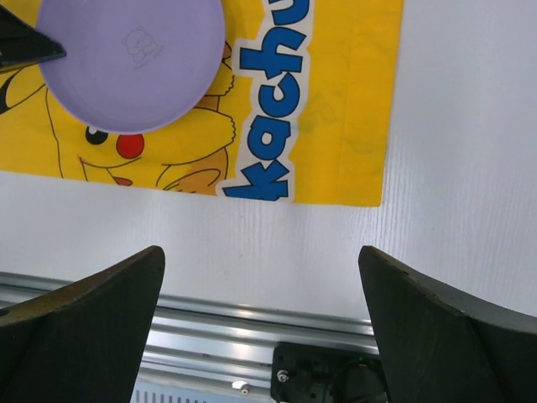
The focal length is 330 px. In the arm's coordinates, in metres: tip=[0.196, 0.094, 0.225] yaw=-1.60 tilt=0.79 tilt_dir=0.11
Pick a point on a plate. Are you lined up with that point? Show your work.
Plate: pixel (130, 59)
Spot straight below the gripper: (289, 205)
Offset right in the picture ≈ -0.179 m
Offset up in the picture ≈ 0.160 m
Picture right, in the arm's axes = (cos(yaw), sin(yaw)) = (cos(-1.60), sin(-1.60)) = (-0.029, -1.000)
Picture up, in the arm's axes = (-sin(yaw), cos(yaw)) = (1.000, -0.029)
Move = offset right * picture right + offset up * picture up = -0.179 * (-0.029, -1.000) + 0.160 * (1.000, -0.029) = (0.165, 0.174) m
Goal = tip + move = (0.196, 0.094) + (0.165, 0.174) = (0.361, 0.268) m
Length of the move = sqrt(0.165^2 + 0.174^2) = 0.240 m
Lined up (within 0.02 m)? 0.240 >= 0.02, so no
